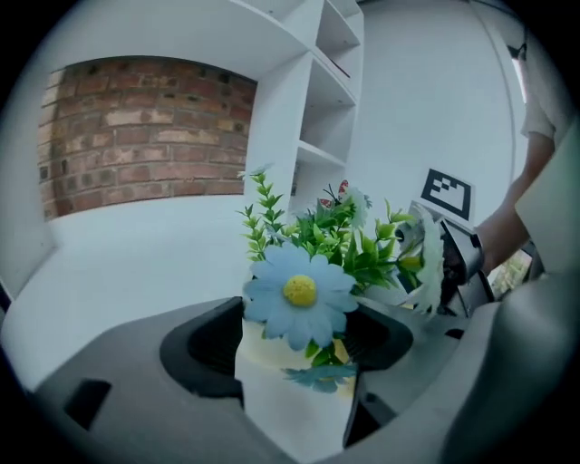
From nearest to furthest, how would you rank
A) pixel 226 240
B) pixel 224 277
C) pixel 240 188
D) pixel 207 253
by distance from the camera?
pixel 224 277
pixel 207 253
pixel 226 240
pixel 240 188

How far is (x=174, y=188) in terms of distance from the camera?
0.37 m

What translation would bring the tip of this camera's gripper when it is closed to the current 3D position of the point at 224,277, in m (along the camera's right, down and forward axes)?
(-0.125, 0.030, 0.111)

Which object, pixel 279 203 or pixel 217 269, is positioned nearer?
pixel 217 269

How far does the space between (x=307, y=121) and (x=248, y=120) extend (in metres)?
0.27

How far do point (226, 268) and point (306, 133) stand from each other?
2.087 ft

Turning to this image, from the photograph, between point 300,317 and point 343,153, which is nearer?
point 300,317

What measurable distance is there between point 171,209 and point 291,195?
20.67 inches

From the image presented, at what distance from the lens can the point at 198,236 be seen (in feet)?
1.06

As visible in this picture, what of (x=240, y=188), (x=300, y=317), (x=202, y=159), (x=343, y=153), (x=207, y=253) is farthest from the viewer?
(x=240, y=188)

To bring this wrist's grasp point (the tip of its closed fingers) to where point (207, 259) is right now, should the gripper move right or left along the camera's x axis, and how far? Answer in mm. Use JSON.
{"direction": "left", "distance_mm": 177}

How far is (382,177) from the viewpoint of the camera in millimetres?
395

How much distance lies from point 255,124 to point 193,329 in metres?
0.51

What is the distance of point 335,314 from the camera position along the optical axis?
6.4 centimetres

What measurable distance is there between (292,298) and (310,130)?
0.68 metres

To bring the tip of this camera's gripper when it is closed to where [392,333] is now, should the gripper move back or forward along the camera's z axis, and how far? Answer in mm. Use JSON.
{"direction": "back", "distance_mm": 67}

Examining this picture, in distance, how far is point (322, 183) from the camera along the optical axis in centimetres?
55.5

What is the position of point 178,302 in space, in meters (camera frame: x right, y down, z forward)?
(-0.161, 0.104, 0.152)

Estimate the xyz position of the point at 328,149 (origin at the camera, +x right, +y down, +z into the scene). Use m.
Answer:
(0.153, -0.329, 0.501)

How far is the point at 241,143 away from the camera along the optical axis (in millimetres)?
467

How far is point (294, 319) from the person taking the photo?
0.205ft

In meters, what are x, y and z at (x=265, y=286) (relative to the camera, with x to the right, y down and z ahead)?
(-0.014, 0.031, 0.072)

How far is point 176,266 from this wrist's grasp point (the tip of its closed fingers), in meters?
0.25

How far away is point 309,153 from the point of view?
0.35m

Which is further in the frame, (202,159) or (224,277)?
(202,159)

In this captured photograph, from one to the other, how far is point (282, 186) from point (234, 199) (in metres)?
0.22

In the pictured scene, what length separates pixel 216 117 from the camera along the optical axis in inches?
14.19
